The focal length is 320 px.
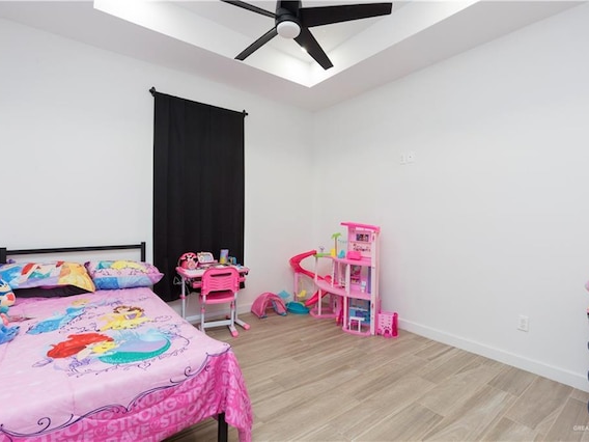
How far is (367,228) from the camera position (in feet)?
11.2

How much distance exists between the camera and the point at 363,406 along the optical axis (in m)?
2.05

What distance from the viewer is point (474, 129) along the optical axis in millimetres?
2840

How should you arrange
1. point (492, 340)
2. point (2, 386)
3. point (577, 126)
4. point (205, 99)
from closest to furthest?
point (2, 386) < point (577, 126) < point (492, 340) < point (205, 99)

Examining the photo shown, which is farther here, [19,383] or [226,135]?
[226,135]

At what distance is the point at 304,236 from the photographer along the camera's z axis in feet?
14.9

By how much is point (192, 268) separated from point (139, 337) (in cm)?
155

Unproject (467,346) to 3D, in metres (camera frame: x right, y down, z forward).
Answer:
(1.59, 1.15, 2.87)

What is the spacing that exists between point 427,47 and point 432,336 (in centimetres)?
274

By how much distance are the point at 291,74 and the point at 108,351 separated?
3.18 meters

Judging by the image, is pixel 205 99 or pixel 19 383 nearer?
pixel 19 383

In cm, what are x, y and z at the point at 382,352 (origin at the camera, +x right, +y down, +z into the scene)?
(79, 118, 284)

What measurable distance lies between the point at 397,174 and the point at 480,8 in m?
1.60

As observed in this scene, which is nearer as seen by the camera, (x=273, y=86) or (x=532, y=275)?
(x=532, y=275)

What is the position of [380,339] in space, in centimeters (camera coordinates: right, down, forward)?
(85, 118, 313)

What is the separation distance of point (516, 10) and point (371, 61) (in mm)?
1188

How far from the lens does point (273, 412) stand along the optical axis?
6.49 feet

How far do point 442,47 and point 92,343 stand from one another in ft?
11.2

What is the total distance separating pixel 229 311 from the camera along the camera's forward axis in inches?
148

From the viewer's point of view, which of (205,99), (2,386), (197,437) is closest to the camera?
(2,386)

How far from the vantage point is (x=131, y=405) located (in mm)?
1296

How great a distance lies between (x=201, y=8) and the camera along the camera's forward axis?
2844 millimetres

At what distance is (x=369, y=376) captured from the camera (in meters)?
2.42
